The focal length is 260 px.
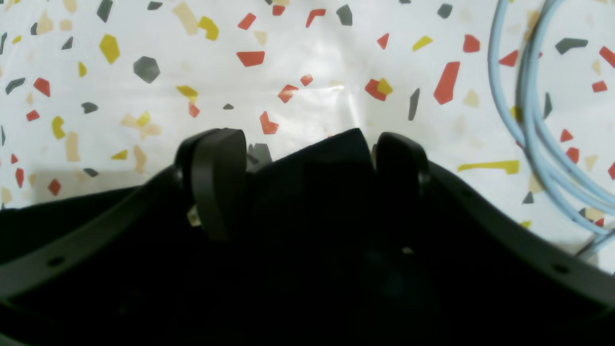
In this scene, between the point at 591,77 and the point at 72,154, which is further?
the point at 72,154

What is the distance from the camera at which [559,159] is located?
5.11 inches

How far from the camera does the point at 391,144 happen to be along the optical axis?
0.308 feet

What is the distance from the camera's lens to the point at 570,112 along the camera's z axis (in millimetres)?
127

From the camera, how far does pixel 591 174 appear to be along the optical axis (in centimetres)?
12.9

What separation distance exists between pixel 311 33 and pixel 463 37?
7.5 centimetres

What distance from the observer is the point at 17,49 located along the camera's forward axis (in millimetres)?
147

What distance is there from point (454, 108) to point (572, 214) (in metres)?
0.08

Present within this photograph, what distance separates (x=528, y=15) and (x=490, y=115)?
0.05m

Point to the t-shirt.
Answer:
(317, 192)

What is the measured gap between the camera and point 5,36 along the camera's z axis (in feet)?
0.48

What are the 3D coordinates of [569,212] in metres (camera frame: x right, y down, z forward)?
(0.133, 0.020, 0.132)

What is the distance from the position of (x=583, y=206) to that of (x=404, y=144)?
120 millimetres

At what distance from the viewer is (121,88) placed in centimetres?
14.4

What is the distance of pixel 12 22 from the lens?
14.6cm

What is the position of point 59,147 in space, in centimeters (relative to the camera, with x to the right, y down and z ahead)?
(-14.5, -1.5, 15.2)
